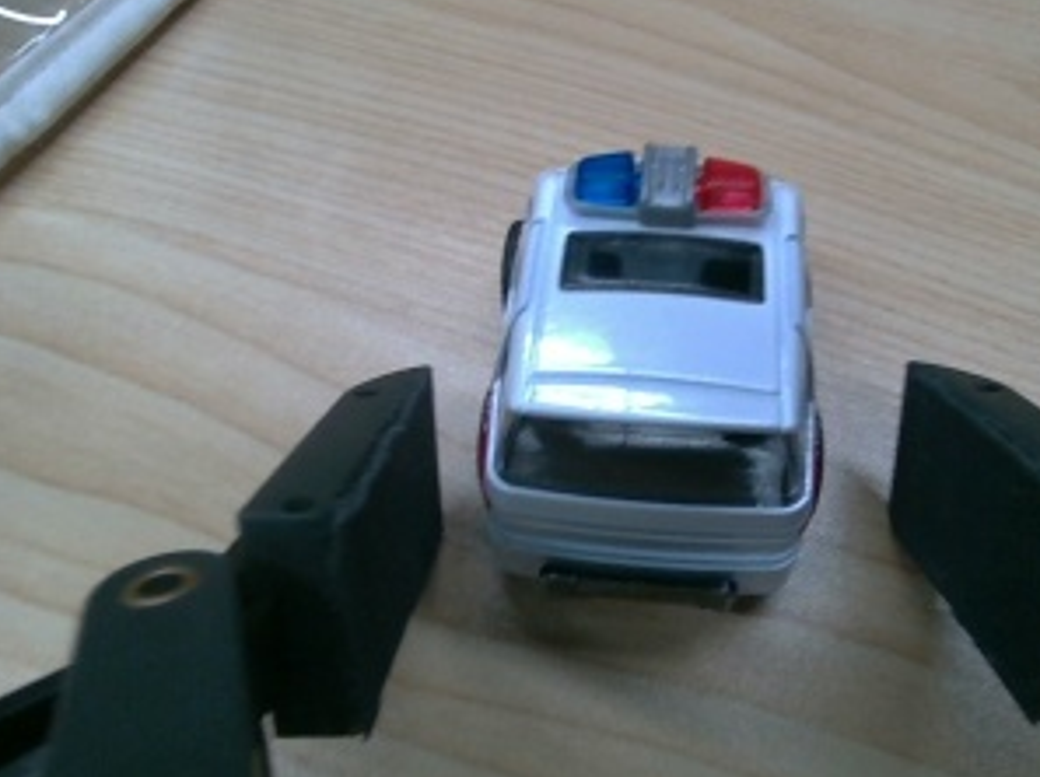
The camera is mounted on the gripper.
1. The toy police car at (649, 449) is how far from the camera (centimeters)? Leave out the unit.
8.2
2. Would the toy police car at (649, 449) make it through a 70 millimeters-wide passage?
yes
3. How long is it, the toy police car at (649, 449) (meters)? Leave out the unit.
0.051
